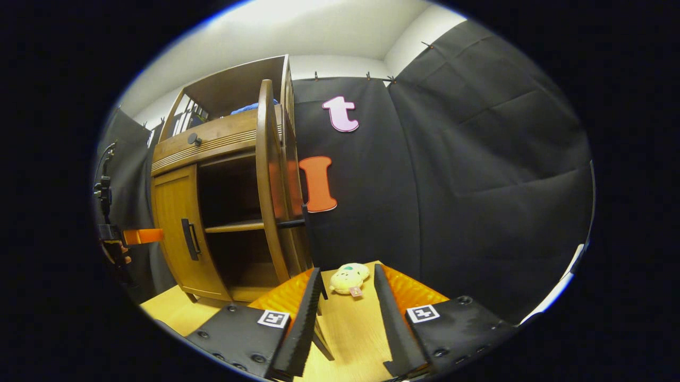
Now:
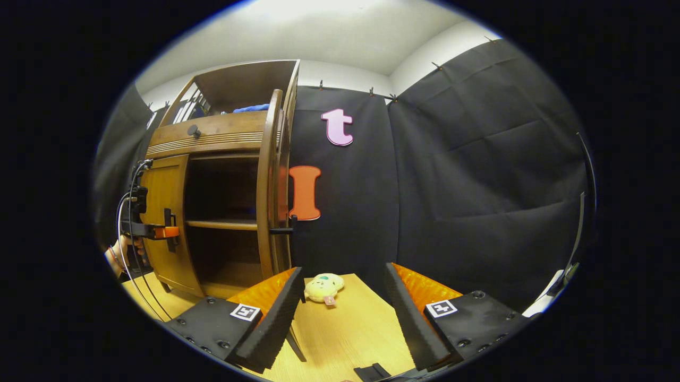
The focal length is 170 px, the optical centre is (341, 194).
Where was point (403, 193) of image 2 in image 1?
[418, 173]
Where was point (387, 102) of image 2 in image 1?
[386, 84]
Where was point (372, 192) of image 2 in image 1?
[386, 176]
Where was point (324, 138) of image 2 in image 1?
[329, 126]
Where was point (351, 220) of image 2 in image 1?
[370, 206]
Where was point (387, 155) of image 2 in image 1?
[395, 136]
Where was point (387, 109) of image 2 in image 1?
[387, 90]
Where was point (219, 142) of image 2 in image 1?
[222, 146]
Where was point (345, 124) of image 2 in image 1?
[348, 110]
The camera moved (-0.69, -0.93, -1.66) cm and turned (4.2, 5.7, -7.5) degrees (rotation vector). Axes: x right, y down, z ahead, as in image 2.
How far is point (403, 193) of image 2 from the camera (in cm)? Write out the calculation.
Match in image 1: (418, 173)
Lens distortion: small
Corrected for the turn = (418, 173) rotated by (-4.2, -5.7, 7.5) degrees = (399, 195)
Parallax in x = 399 - 403 = -4 px, too small to triangulate
Depth ~ 102.4 cm
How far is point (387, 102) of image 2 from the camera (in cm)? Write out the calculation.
Match in image 1: (386, 84)
Lens distortion: too large to triangulate
Depth ~ 122.6 cm
